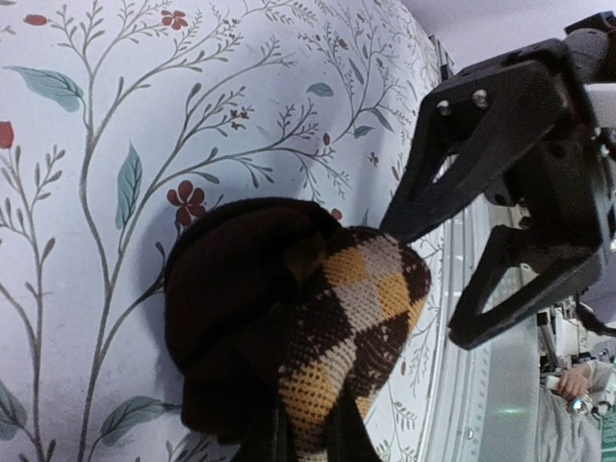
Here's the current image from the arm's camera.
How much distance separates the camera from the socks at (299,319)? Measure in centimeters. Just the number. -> 8
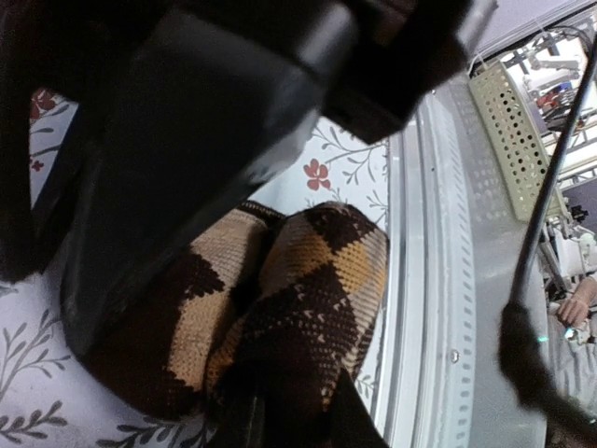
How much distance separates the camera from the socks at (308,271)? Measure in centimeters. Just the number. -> 9
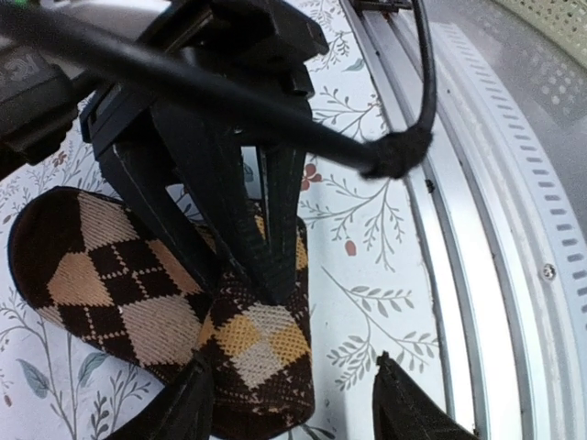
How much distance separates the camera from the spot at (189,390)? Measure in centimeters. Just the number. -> 7
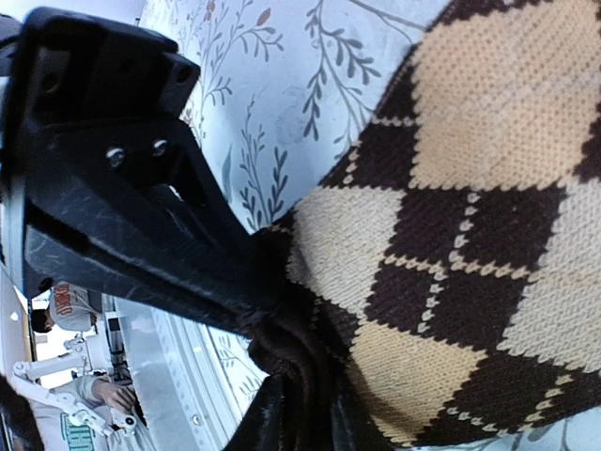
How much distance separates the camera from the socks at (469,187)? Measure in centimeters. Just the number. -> 6
